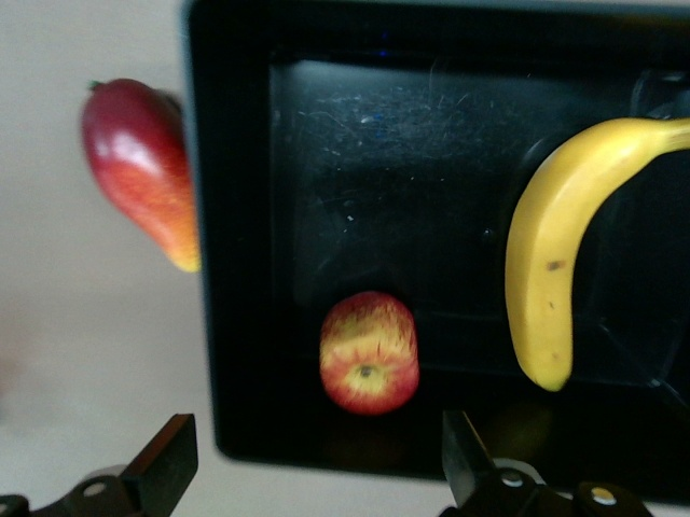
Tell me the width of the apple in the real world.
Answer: About 6.1 cm
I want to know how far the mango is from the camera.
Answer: About 23.0 cm
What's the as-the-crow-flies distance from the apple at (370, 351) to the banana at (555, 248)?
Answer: About 12.7 cm
